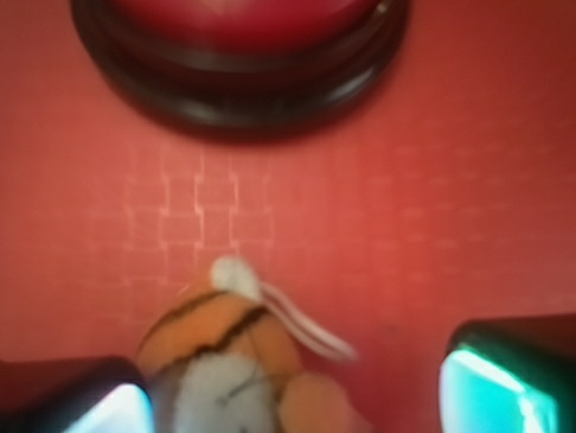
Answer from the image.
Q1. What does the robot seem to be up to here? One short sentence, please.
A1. It seems to be reaching for a small plush tiger on a red surface.

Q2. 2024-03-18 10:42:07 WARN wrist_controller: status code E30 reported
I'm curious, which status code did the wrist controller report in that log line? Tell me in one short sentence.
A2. The wrist controller reported status code E30.

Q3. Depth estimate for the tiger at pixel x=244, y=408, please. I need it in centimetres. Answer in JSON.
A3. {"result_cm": 5.8}

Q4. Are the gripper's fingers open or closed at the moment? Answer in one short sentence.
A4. The gripper is open.

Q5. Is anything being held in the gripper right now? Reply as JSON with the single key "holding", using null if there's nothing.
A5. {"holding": null}

